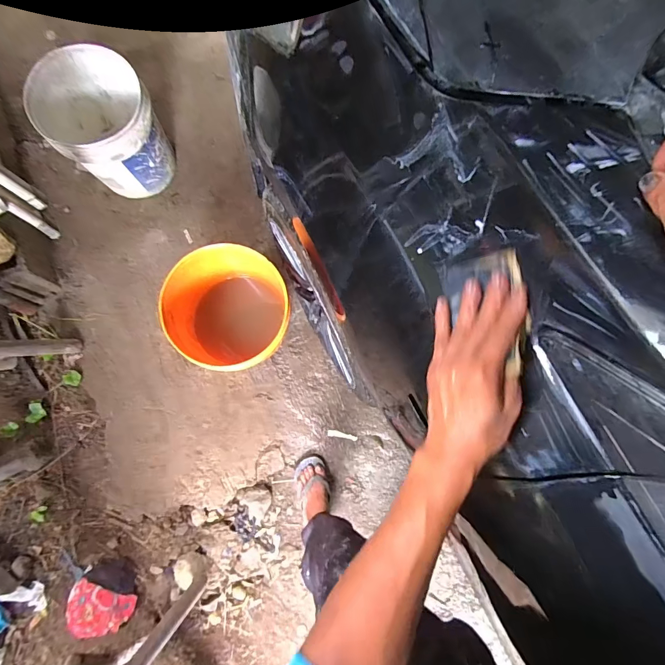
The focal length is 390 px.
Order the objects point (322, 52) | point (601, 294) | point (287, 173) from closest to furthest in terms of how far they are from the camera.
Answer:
point (601, 294)
point (322, 52)
point (287, 173)

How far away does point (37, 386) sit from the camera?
122.0 cm

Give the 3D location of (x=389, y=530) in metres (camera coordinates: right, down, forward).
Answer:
(0.049, 0.169, 0.331)

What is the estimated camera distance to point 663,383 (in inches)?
10.37

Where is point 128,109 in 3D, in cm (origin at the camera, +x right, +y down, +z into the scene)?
(-66.5, -72.7, 126.0)

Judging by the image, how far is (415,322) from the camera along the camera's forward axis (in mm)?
427

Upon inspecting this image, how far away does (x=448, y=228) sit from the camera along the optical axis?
14.85 inches

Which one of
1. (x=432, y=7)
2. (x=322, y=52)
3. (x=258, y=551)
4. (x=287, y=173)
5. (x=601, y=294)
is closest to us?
(x=601, y=294)

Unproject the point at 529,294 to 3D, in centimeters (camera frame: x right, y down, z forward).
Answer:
(16.7, -3.2, 32.7)

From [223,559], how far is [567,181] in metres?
1.332

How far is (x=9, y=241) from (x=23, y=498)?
0.759 m

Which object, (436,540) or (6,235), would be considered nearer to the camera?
(436,540)

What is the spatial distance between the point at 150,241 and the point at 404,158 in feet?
3.768

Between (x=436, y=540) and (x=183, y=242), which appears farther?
(x=183, y=242)

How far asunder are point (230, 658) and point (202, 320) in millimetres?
1021

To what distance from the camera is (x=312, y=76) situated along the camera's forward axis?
48.8 cm

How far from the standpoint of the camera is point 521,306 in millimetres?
326

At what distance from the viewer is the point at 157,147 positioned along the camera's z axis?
1.182 m

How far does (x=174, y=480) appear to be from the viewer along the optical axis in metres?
1.148

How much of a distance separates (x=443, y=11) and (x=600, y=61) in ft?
0.475

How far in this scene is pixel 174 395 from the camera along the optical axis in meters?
1.213

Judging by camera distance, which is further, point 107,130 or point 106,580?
point 107,130

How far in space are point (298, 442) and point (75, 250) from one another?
941 mm
